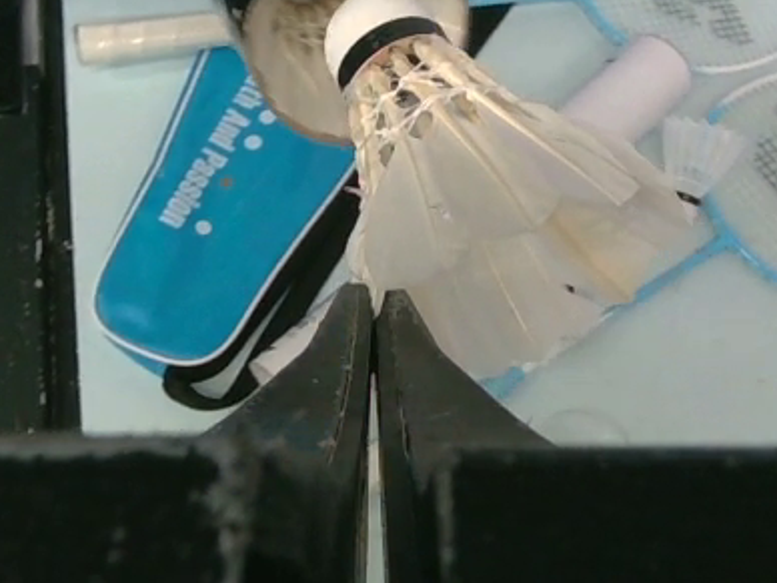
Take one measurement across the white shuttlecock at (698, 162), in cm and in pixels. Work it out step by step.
True size ≈ 5.3 cm
Endpoints: (662, 134), (719, 178)
Size in the image = √((719 − 662)² + (178 − 134)²) = 72 px
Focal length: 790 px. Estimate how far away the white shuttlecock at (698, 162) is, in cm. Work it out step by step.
Depth = focal length × true size / size in the image = 790 × 5.3 / 72 = 58.2 cm
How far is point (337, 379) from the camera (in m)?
0.10
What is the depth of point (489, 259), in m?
0.16
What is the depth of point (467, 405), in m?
0.09
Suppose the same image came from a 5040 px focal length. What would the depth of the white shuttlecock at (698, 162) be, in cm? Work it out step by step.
Depth = focal length × true size / size in the image = 5040 × 5.3 / 72 = 371.0 cm
